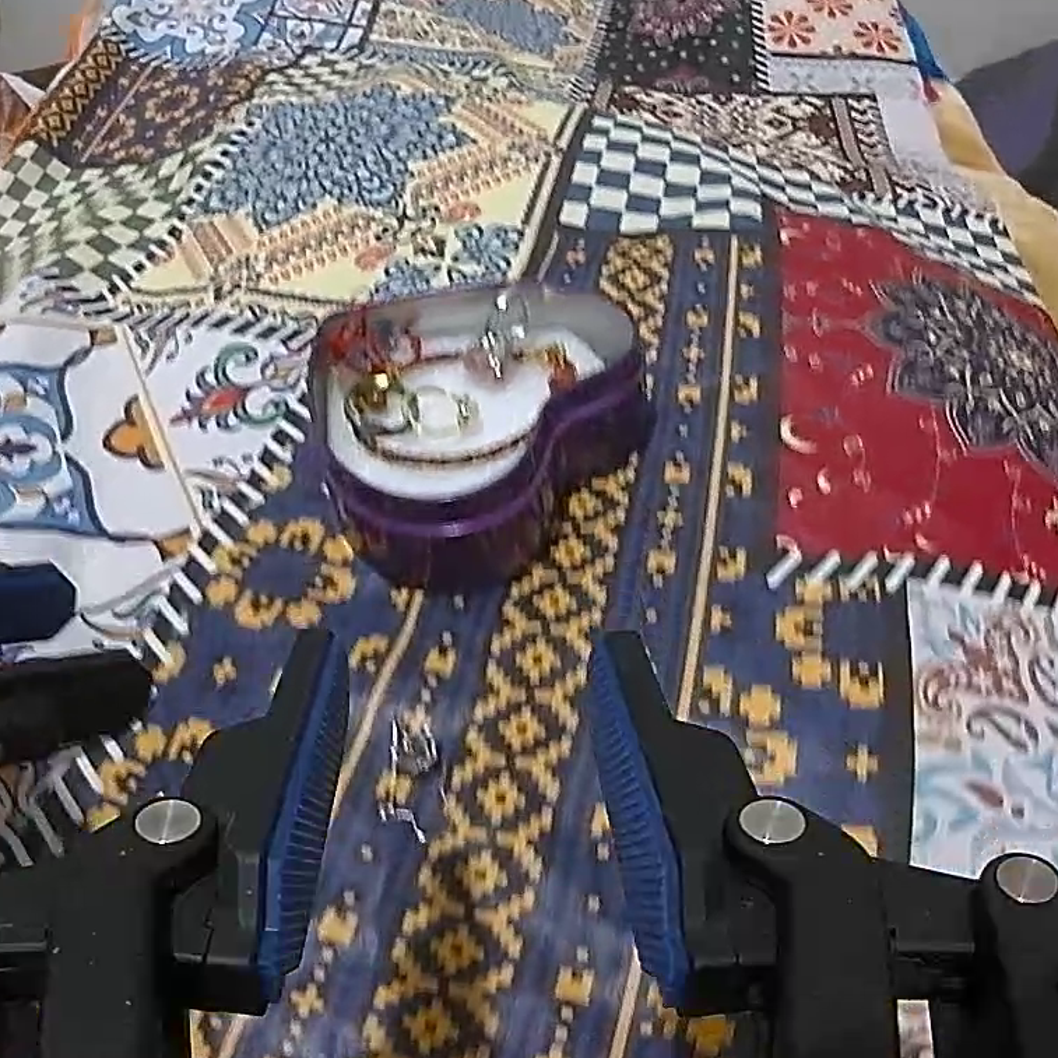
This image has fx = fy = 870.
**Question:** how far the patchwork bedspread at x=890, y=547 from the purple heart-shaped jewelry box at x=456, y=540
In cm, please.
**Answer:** The vector from the patchwork bedspread at x=890, y=547 to the purple heart-shaped jewelry box at x=456, y=540 has a length of 11.4 centimeters.

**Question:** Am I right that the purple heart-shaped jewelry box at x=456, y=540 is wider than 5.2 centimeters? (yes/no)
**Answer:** yes

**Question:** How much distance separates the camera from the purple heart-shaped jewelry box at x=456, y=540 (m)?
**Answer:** The range from the camera to the purple heart-shaped jewelry box at x=456, y=540 is 0.209 meters.

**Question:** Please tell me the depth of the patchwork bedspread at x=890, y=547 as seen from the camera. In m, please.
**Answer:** In camera coordinates, the patchwork bedspread at x=890, y=547 has a depth of 0.205 meters.

